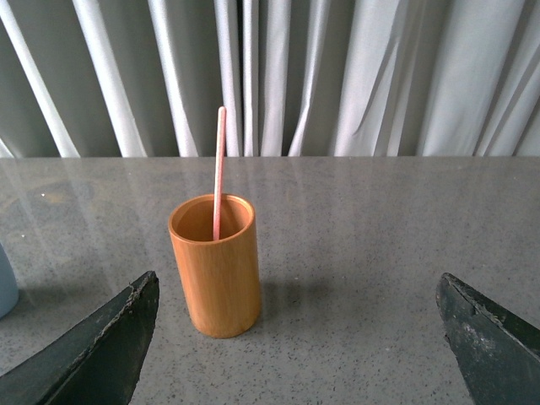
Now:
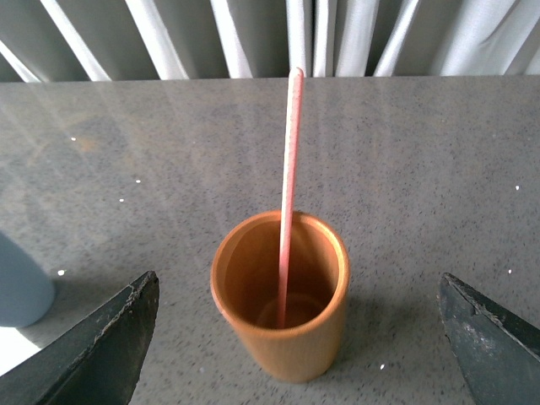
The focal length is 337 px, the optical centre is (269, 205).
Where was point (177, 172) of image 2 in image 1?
[135, 214]
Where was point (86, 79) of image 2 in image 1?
[57, 156]
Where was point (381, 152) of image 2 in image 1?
[292, 199]
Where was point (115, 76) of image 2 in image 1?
[84, 154]
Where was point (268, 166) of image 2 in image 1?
hidden
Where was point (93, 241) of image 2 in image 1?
[57, 261]
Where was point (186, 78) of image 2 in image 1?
[145, 156]
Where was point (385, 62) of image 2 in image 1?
[294, 147]
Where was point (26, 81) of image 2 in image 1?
[0, 156]
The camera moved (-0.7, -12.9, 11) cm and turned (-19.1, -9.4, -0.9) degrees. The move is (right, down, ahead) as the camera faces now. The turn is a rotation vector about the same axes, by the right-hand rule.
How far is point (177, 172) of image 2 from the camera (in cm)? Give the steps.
In image 1: (135, 214)
Lens distortion: small
Without the rotation = (135, 214) rotated by (19.1, 9.4, 0.9) degrees = (192, 99)
Shift in y = 99 − 172 = -73 px
Pixels from centre = 99 − 205 = -106 px
Depth = (focal length × move down − pixels from centre × move ahead) ÷ shift = (337 × (-12.9) − (-106) × 11) ÷ (-73) = (-4347.3 − (-1166)) ÷ (-73) = -3181.3 ÷ (-73) = 43.6 cm
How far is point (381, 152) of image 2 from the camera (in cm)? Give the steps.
In image 1: (292, 199)
Lens distortion: small
Without the rotation = (292, 199) rotated by (19.1, 9.4, 0.9) degrees = (354, 80)
Shift in y = 80 − 152 = -72 px
Pixels from centre = 80 − 205 = -125 px
Depth = (focal length × move down − pixels from centre × move ahead) ÷ shift = (337 × (-12.9) − (-125) × 11) ÷ (-72) = (-4347.3 − (-1375)) ÷ (-72) = -2972.3 ÷ (-72) = 41.3 cm
